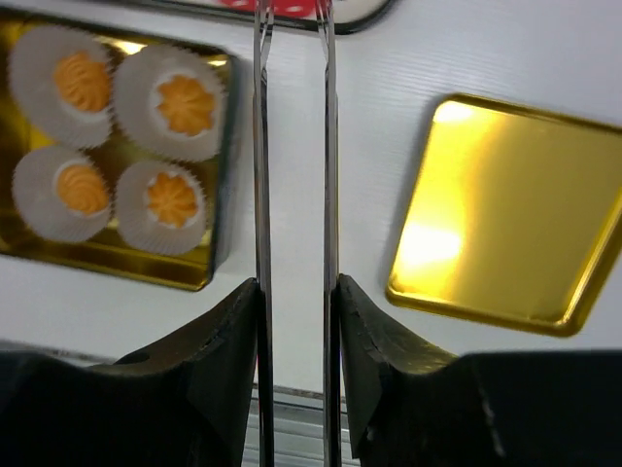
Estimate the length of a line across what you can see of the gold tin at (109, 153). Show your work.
Physical size ~ 17.0 cm
Edges: (97, 271), (123, 30)
Size in pixels = sqrt((123 - 97)**2 + (271 - 30)**2) = 242 px
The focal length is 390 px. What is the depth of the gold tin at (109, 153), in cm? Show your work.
Distance from the camera = focal length * physical size / size in pixels = 390 * 17.0 / 242 = 27.4 cm
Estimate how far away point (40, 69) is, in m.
0.269
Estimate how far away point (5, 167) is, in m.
0.275
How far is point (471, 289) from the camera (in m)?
0.329
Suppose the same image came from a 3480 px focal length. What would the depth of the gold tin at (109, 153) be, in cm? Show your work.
Distance from the camera = focal length * physical size / size in pixels = 3480 * 17.0 / 242 = 244.5 cm
